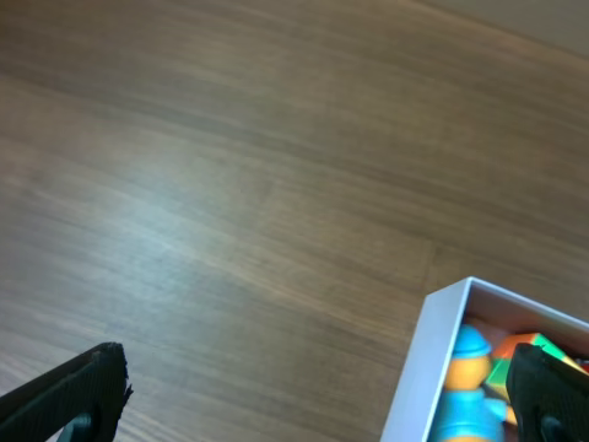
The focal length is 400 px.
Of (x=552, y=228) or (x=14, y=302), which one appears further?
(x=552, y=228)

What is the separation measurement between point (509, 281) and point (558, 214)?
0.091 metres

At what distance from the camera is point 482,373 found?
287 mm

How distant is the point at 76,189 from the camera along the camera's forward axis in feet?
1.241

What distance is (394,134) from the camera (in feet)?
1.316

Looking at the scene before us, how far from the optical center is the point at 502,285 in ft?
1.148

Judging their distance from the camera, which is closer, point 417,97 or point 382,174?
point 382,174

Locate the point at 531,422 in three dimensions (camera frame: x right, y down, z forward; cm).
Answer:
(5.2, 4.4, 8.3)

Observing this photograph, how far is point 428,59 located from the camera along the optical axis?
0.434m

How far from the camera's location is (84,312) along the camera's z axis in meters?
0.341

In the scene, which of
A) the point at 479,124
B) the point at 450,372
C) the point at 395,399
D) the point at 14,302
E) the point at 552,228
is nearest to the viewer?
the point at 450,372

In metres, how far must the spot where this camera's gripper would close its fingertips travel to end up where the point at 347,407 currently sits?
0.253

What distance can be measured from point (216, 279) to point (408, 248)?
0.174m

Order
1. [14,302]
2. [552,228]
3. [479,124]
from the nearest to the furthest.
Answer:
[14,302] → [552,228] → [479,124]

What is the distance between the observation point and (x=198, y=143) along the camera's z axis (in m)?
0.396

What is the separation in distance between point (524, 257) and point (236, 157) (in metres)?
0.290

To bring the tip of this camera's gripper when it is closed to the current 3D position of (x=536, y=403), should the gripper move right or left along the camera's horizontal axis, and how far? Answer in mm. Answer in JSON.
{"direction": "right", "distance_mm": 46}

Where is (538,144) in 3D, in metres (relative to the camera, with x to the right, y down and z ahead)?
(0.255, -0.080, 0.399)

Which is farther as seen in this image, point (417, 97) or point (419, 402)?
point (417, 97)

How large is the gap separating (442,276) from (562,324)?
10.4 centimetres

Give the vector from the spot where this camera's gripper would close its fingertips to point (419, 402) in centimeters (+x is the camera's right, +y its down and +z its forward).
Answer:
(8.0, 8.9, 17.0)

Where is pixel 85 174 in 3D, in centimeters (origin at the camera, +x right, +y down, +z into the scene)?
(-19.5, -4.3, 38.4)

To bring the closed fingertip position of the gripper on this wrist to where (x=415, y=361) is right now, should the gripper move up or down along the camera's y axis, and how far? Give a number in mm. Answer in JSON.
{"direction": "down", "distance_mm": 76}

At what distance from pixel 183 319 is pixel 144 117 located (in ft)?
0.674

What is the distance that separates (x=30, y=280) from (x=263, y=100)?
0.878 feet

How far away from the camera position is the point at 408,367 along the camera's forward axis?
12.40 inches

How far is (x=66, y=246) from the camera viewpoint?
1.182 ft
